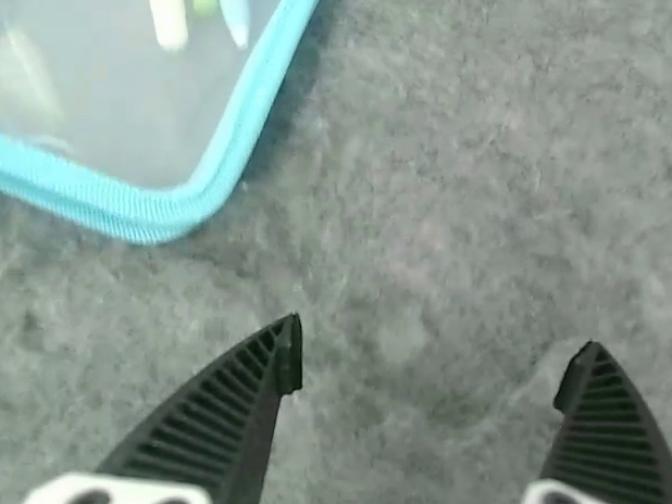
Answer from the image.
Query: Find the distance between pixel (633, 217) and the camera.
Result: 20 cm
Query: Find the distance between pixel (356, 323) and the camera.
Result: 17 cm
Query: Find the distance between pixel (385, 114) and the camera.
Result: 19 cm
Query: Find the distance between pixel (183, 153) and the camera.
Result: 18 cm
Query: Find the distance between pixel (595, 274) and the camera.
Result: 19 cm
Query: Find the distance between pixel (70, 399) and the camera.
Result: 16 cm
